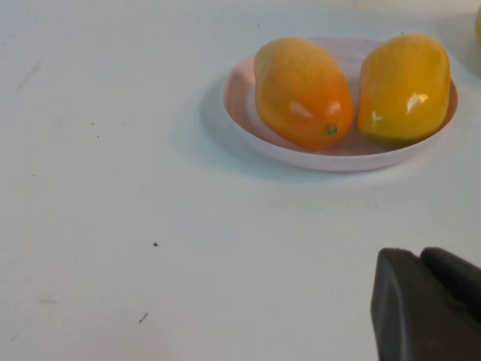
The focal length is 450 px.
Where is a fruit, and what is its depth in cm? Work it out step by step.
Location: (301, 91)
Edges: (254, 95), (349, 91)
Span in the image = √((349 − 254)² + (95 − 91)²) = 95 px
Physical span ≈ 6.6 cm
Depth = focal length × physical span / span in the image = 450 × 6.6 / 95 = 31.3 cm
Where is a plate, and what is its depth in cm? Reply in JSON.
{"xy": [240, 97], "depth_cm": 38.3}
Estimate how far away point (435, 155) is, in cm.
32.9
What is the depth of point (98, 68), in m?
0.466
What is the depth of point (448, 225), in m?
0.280
